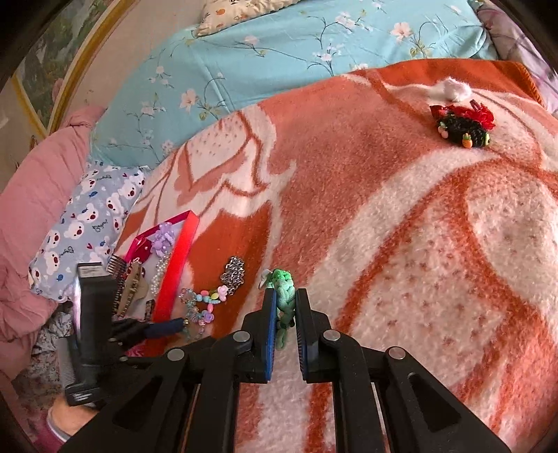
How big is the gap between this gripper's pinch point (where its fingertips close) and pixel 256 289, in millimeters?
94

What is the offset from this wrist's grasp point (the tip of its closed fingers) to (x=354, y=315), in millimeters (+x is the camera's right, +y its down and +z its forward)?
(49, 17, 9)

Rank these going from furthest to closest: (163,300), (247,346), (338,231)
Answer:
(163,300) → (338,231) → (247,346)

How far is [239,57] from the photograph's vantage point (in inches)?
14.34

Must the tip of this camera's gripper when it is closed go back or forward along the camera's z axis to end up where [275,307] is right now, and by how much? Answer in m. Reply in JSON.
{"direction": "back", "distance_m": 0.029}

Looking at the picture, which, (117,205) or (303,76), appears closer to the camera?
(303,76)

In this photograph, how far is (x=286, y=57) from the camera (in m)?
0.365

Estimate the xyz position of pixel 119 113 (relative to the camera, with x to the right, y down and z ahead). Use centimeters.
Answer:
(-52.9, -40.5, 45.3)

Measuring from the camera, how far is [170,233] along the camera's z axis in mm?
351

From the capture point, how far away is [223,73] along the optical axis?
1.284 ft

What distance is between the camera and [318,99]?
378 mm

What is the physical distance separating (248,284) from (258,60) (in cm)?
48.8

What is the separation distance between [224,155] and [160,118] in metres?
0.275

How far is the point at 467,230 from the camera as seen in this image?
12.7 cm

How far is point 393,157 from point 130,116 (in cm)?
71.6

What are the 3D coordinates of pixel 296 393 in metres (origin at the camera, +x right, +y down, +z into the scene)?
(0.009, 0.104, 0.117)

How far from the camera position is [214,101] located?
453mm

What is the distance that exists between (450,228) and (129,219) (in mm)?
773

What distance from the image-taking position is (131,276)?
1.027ft

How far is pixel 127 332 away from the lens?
0.558 feet

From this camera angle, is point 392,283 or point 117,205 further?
point 117,205

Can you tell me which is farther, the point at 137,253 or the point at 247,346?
the point at 137,253

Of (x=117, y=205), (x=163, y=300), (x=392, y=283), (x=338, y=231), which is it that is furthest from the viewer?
(x=117, y=205)

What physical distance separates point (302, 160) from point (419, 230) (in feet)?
0.737

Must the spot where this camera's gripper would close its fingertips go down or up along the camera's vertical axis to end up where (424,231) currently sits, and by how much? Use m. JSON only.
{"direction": "up", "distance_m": 0.043}

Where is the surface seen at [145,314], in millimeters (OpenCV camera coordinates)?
(-212, 117, 266)

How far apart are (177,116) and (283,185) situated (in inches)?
16.75
